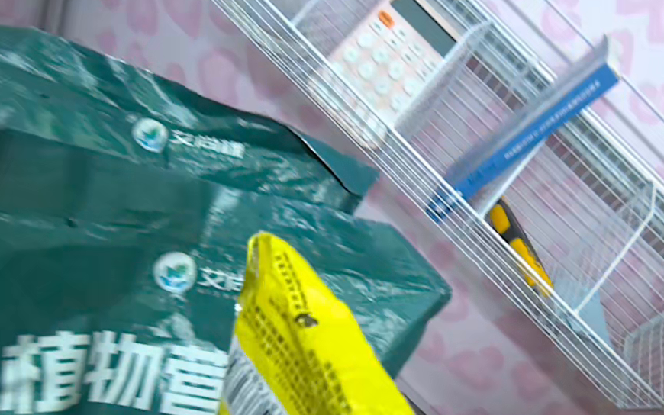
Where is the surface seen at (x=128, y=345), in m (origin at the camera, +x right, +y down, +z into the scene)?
(-0.092, 0.061, 0.237)

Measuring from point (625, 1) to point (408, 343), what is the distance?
1.348 feet

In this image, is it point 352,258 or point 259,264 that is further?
point 352,258

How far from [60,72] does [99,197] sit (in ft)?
0.284

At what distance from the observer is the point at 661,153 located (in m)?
0.504

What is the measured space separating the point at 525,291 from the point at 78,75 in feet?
1.195

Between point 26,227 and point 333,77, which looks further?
point 333,77

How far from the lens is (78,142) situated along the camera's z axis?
0.914 feet

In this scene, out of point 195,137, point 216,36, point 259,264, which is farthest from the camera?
point 216,36

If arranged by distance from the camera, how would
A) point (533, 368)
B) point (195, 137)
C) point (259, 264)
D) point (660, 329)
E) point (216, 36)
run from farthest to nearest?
point (216, 36)
point (533, 368)
point (660, 329)
point (195, 137)
point (259, 264)

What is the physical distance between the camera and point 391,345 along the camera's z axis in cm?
25.5

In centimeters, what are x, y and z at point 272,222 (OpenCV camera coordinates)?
(-2.8, 0.9, 26.2)

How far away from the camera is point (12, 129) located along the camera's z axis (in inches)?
9.73

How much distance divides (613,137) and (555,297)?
18.1cm

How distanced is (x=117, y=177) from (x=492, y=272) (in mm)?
327

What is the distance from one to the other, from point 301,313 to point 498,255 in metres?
0.356

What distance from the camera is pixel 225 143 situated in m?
0.319

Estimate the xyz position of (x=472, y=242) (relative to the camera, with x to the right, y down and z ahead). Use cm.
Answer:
(12.3, 3.1, 44.1)

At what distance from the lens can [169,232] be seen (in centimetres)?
25.4

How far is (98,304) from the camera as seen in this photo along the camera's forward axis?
0.239 metres

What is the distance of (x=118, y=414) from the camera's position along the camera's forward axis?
0.228 meters

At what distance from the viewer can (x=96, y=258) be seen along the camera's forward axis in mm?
242

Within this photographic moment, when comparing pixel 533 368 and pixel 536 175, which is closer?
pixel 536 175
